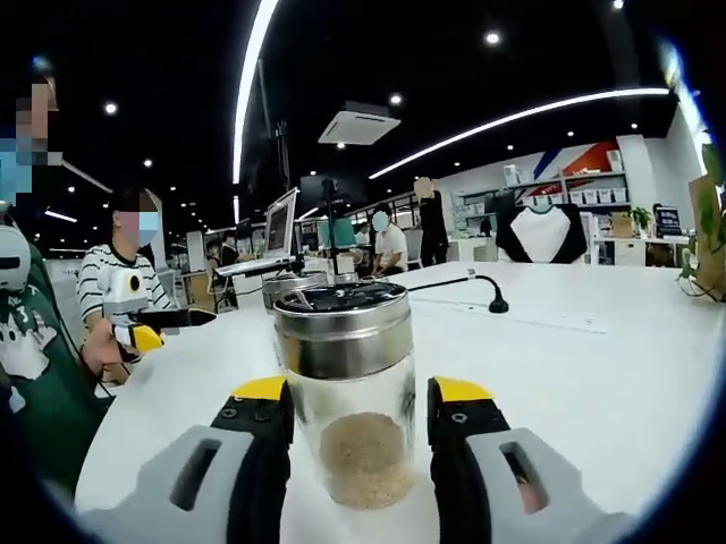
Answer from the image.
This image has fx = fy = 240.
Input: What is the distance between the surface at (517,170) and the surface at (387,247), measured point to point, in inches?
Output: 162.1 in
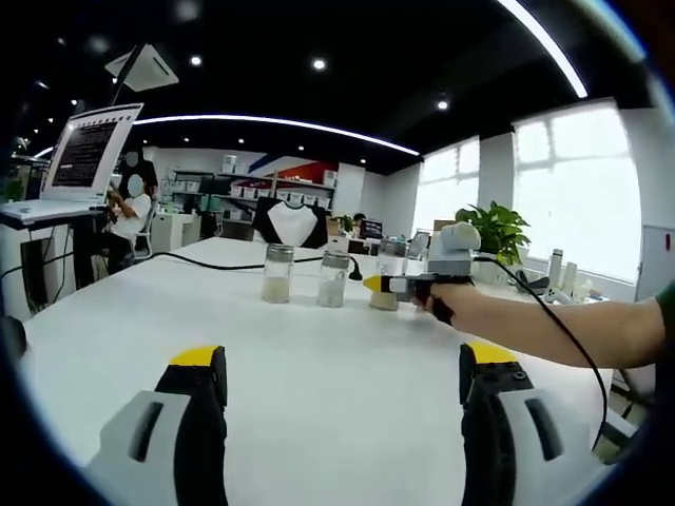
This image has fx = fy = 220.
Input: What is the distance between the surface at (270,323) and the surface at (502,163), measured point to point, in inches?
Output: 124.7 in
